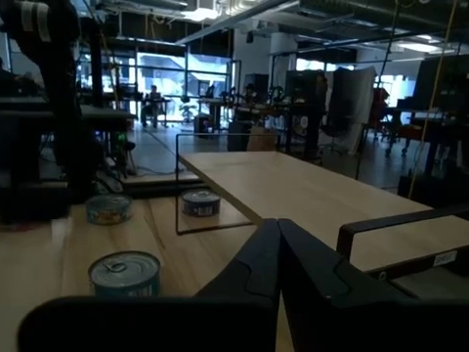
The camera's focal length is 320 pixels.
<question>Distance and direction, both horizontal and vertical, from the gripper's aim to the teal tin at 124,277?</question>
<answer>left 15.6 centimeters / down 18.7 centimeters</answer>
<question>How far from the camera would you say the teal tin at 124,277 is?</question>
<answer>37.5 centimeters</answer>
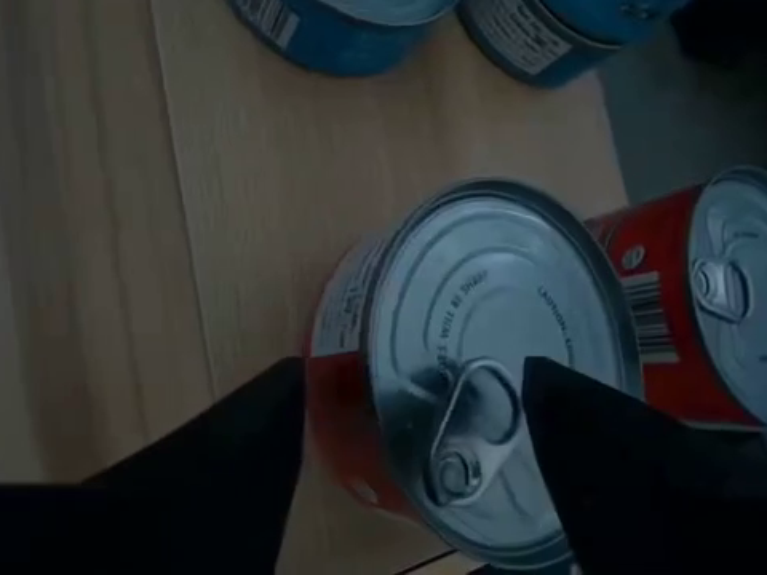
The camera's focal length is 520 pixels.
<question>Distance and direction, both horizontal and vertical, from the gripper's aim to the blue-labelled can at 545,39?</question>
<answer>right 5.9 centimeters / up 7.6 centimeters</answer>
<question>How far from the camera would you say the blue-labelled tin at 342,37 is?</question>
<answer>16.4 centimeters</answer>
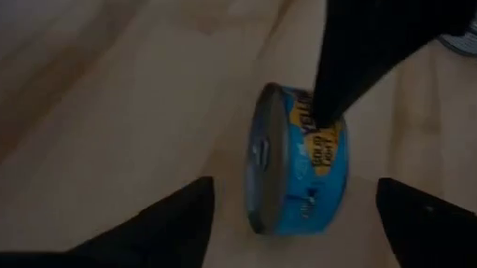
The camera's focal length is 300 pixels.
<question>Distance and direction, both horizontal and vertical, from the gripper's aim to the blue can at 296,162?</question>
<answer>left 0.0 centimeters / up 0.2 centimeters</answer>
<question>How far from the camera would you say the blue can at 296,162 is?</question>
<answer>13.1 centimeters</answer>
